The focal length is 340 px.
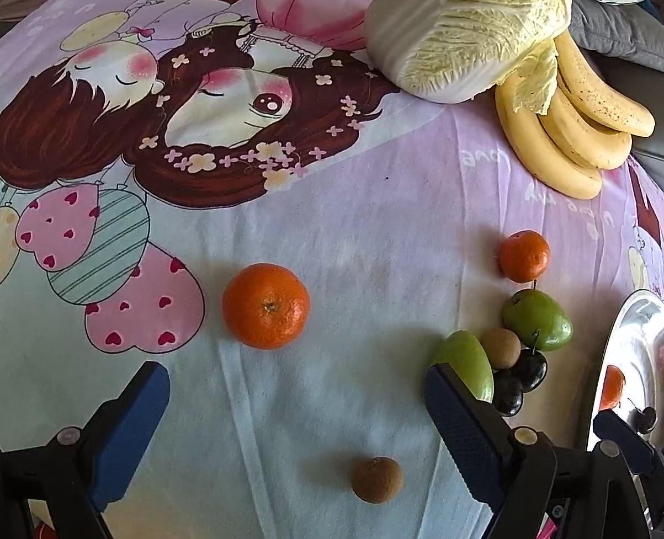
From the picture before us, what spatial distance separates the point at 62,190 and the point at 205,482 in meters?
0.191

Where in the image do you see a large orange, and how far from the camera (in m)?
(266,305), 0.139 m

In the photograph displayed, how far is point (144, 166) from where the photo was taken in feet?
0.577

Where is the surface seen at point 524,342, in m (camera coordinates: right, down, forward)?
(0.122, 0.044, 0.184)

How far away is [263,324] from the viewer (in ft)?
0.455

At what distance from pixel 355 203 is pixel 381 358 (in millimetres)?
89

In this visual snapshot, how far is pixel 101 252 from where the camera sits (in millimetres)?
154

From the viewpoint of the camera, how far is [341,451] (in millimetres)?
153

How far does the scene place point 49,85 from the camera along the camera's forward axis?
0.536 feet

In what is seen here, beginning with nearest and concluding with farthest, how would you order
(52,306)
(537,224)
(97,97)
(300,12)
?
(52,306) → (97,97) → (537,224) → (300,12)

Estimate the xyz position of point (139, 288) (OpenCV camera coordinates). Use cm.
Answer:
(-9.9, 1.0, 15.4)

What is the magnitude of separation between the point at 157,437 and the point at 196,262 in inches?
3.65

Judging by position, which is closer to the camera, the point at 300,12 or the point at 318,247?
the point at 318,247

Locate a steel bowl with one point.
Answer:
(638,336)

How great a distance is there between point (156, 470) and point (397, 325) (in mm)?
148

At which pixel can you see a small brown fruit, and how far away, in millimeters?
[377,472], 139 millimeters

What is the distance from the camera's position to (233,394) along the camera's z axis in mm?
150

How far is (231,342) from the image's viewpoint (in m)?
0.158

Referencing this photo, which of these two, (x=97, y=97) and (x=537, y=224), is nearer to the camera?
(x=97, y=97)

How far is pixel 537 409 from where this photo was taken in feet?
0.604

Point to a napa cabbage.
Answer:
(473, 5)
